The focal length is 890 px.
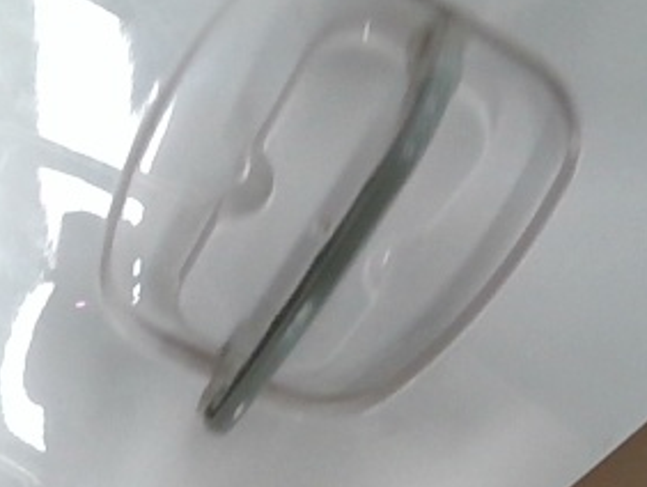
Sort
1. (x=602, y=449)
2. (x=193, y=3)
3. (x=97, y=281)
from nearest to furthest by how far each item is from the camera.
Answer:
(x=193, y=3) → (x=97, y=281) → (x=602, y=449)

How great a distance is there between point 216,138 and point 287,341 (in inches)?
2.15

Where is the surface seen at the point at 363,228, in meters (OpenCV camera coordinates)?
(0.010, -0.003, 0.222)

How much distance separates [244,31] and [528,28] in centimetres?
6.2

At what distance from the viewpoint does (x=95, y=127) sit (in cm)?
21.7

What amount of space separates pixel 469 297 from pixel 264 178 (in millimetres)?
63

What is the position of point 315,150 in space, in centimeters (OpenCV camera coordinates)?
(-0.2, -2.2, 22.0)

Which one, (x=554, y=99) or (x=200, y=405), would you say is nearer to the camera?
(x=554, y=99)

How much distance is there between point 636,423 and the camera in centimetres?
26.1

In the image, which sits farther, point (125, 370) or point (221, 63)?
point (125, 370)

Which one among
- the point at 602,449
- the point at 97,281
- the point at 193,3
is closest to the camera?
the point at 193,3

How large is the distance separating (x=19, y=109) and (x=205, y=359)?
84 millimetres

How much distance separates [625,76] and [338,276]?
0.08 m

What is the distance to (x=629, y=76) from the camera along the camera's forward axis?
205 mm

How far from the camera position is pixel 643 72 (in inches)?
8.02

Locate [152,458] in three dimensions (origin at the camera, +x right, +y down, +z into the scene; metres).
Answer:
(-0.054, 0.068, 0.276)

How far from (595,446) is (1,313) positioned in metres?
0.18

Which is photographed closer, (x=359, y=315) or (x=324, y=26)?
(x=324, y=26)

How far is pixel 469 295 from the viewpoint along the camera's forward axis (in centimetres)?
23.8

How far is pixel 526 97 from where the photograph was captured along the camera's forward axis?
20.9cm

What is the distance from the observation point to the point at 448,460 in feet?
0.89

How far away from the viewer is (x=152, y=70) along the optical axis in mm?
210

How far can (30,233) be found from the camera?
0.23 m
